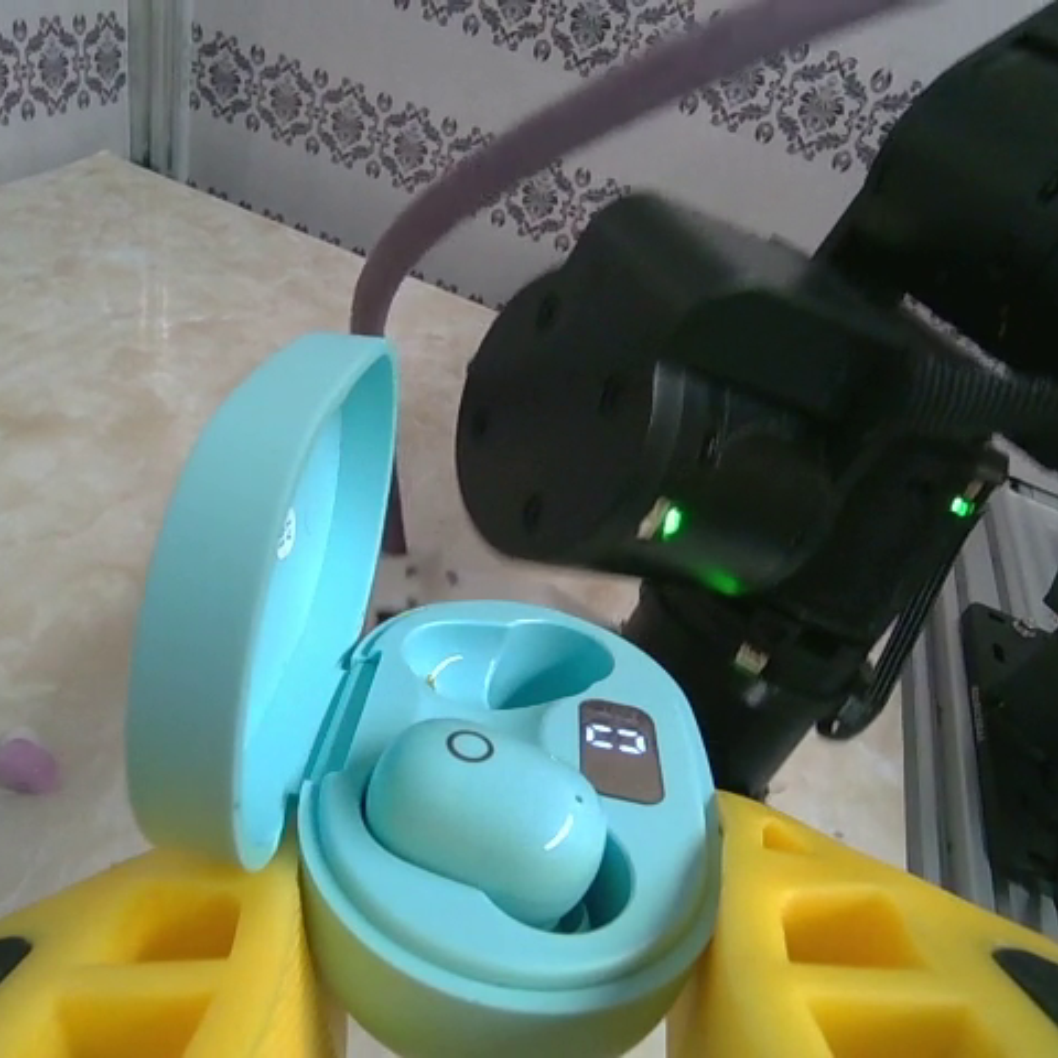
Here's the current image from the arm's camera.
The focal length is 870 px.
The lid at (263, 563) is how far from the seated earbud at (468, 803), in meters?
Roughly 0.028 m.
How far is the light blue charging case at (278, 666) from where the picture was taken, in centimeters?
Roughly 8.6 cm.
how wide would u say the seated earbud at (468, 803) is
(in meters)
Roughly 0.013 m.
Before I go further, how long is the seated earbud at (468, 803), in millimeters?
Roughly 20 mm.
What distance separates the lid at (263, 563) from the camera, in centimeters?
Roughly 5.6 cm.
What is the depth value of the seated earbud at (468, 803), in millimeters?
Roughly 71 mm.
